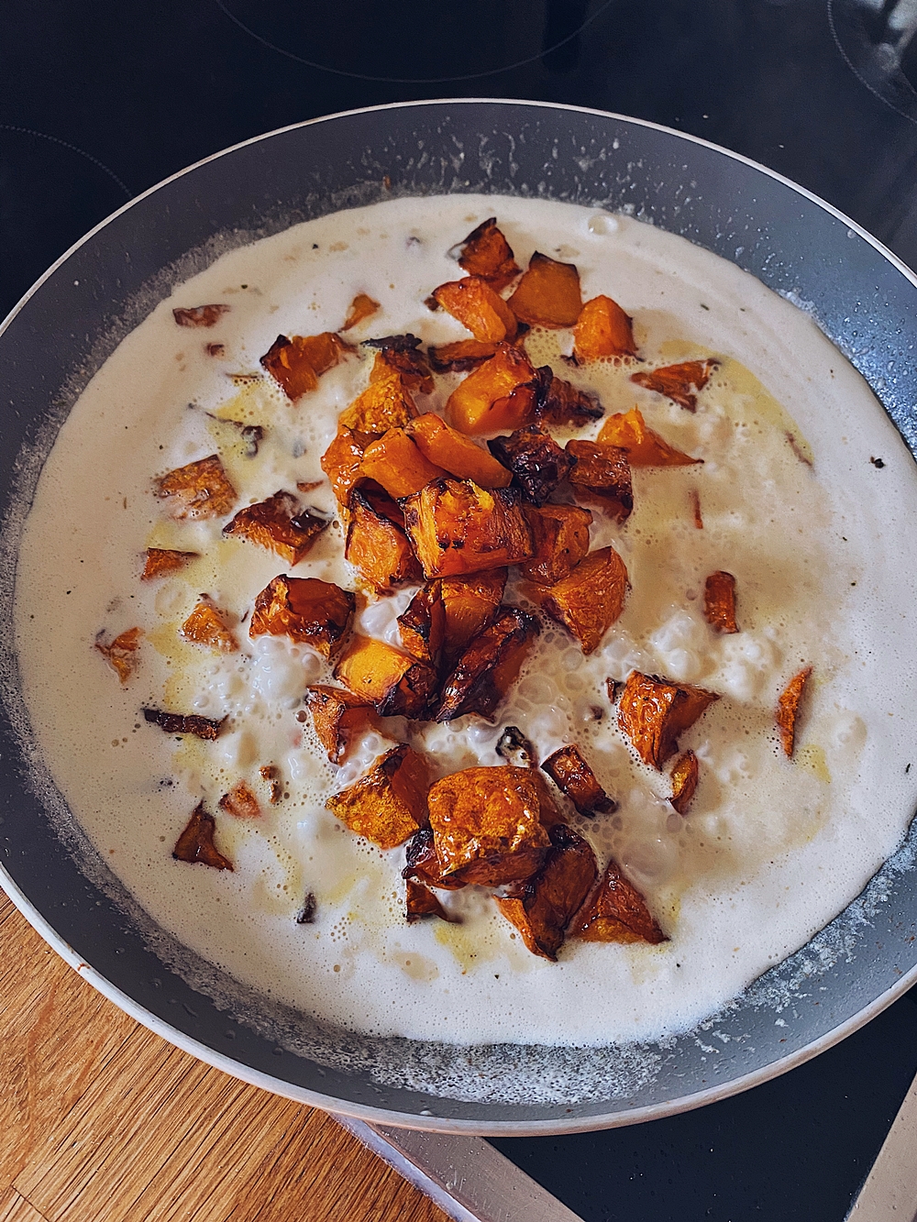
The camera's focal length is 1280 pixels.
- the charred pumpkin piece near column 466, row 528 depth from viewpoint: 35.8 cm
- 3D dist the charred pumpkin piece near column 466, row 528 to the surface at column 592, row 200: 17.9 cm
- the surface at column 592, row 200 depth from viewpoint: 47.3 cm
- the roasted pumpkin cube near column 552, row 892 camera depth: 34.9 cm
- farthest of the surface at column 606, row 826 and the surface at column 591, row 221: the surface at column 591, row 221
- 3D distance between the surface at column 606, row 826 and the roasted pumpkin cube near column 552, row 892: 2.9 cm
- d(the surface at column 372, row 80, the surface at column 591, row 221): 9.9 cm
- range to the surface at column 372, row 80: 48.0 cm
